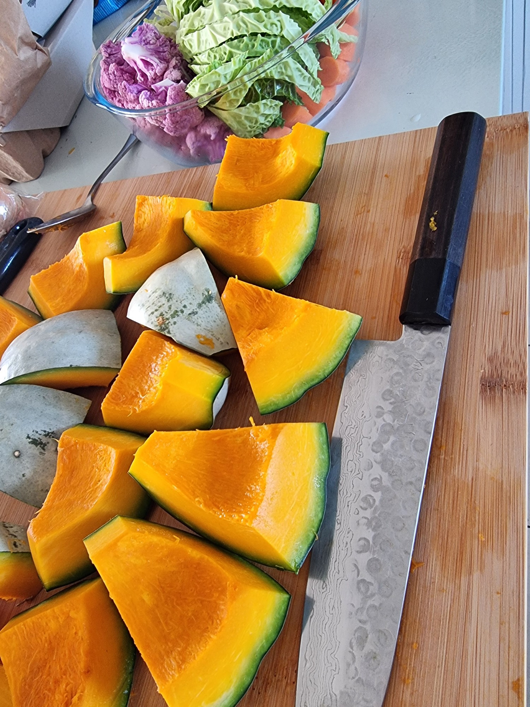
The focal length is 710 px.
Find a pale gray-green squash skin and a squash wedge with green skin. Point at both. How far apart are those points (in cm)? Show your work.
Pale gray-green squash skin: at (183, 304), depth ≈ 41.2 cm
Squash wedge with green skin: at (242, 485), depth ≈ 34.1 cm
Difference in the image plane ≈ 9.9 cm
Depth difference = 41.2 - 34.1 = 7.1 cm
Distance = √(difference in the image plane² + depth difference²) = √(9.9² + 7.1²) = 12.2 cm
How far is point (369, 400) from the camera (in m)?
0.363
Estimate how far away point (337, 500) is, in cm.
34.7
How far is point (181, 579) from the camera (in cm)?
33.8
